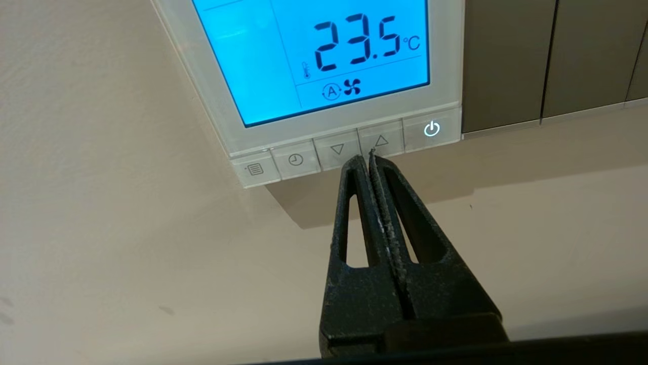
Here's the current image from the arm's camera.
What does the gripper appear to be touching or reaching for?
Its tips are at the button marked with an upward triangle, and it isn't holding anything.

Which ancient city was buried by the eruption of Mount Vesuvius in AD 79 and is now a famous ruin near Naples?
Pompeii

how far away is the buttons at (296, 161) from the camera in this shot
about 12 cm

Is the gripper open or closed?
The gripper is closed, with its two fingertips together.

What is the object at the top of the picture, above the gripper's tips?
It is a wall thermostat with a blue screen and a row of buttons.

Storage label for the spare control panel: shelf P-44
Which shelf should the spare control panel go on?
The spare control panel should go on shelf P-44.

